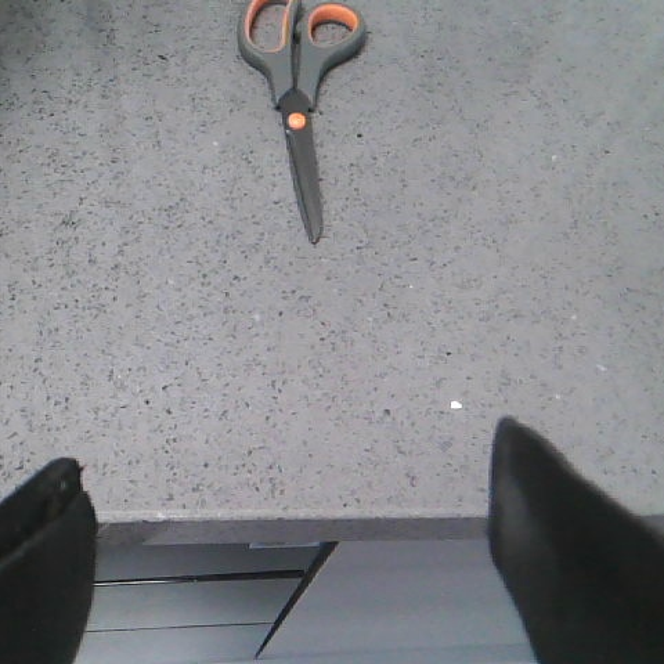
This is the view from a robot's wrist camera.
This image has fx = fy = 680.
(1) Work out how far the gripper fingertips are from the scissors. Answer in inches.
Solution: 13.3 inches.
